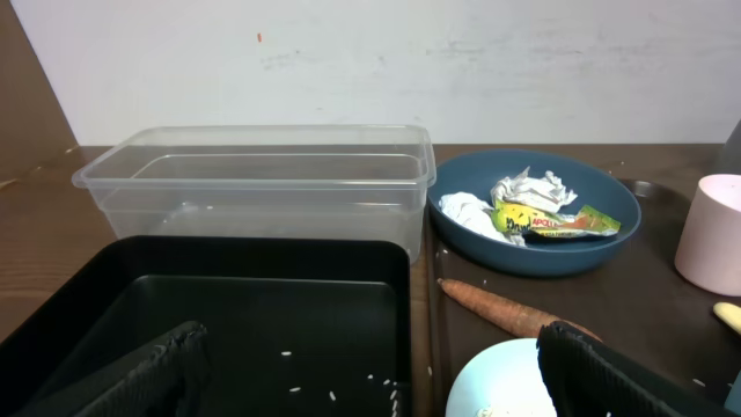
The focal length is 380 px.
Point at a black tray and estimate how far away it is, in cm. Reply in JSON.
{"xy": [307, 297], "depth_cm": 32.7}
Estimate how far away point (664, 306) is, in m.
0.306
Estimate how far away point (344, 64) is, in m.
0.555
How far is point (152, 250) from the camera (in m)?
0.344
